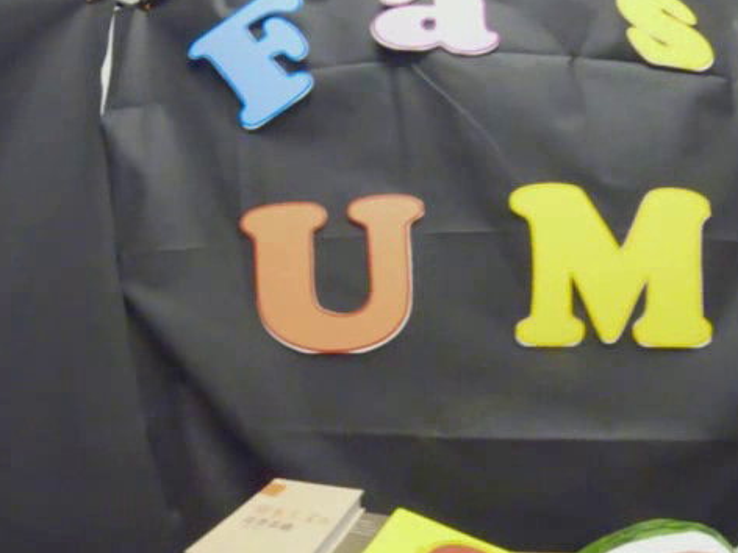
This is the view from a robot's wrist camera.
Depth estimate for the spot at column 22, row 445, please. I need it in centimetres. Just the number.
67.2

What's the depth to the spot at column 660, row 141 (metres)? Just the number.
0.786

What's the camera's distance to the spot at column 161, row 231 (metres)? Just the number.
0.962

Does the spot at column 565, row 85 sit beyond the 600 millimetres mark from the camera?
Yes

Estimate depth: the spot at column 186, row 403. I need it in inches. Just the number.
36.7

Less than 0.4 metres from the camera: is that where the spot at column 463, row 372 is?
No

